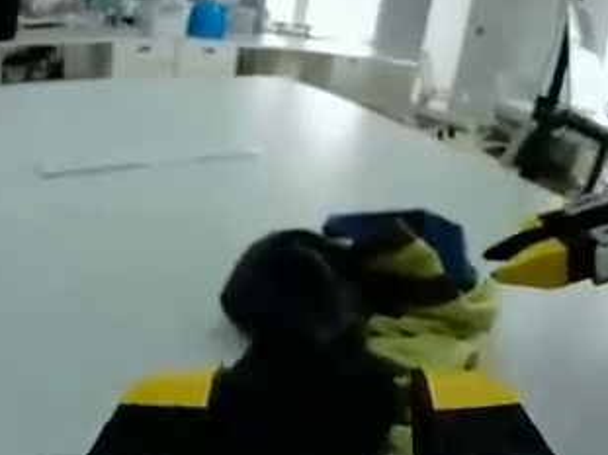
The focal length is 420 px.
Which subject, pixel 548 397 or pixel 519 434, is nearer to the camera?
pixel 519 434

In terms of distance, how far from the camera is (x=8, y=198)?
35.6 cm

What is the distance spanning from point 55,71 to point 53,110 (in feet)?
12.563

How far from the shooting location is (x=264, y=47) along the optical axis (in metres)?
2.616

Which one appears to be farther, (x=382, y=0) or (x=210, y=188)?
(x=382, y=0)

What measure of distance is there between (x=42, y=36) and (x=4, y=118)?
1.968 m

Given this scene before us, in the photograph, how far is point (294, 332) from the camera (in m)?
0.222

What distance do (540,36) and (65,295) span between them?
187.10 inches

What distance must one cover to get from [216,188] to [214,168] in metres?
0.057

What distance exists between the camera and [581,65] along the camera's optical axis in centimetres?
70.4

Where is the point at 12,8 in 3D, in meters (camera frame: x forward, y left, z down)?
(1.550, 1.558, -1.110)

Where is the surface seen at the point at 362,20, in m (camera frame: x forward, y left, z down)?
(4.709, -0.732, -2.595)

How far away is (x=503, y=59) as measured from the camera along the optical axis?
394.7 centimetres

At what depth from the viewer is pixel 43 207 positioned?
1.170 ft

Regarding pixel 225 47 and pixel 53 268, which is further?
pixel 225 47

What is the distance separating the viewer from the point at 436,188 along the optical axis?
0.566 meters

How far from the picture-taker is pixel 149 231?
357mm

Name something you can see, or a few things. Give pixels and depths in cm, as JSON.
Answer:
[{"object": "crumpled garment", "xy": [356, 303], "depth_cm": 23.9}]
